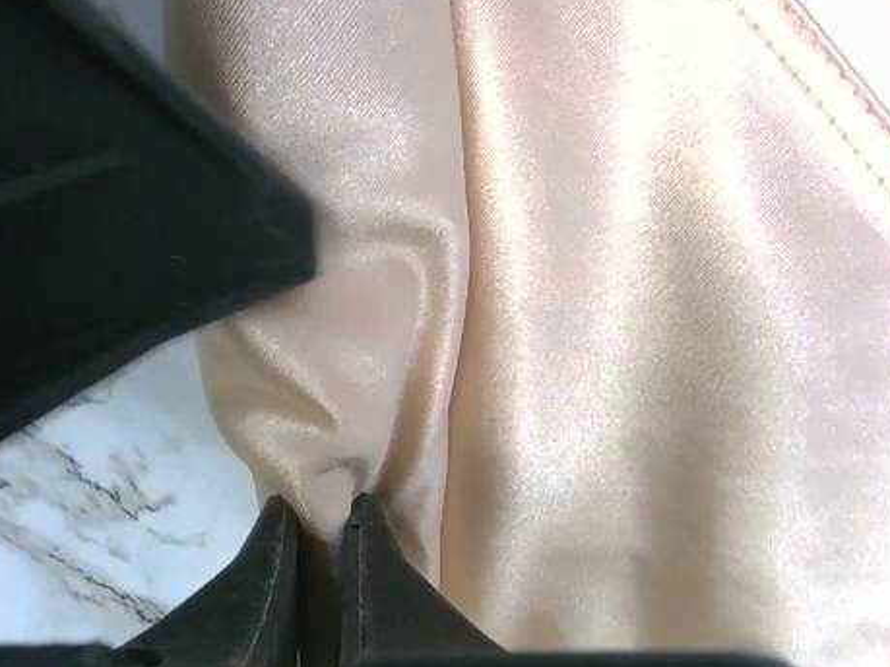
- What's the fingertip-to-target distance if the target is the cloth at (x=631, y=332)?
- 0.066 metres
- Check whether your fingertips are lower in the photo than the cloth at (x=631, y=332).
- yes
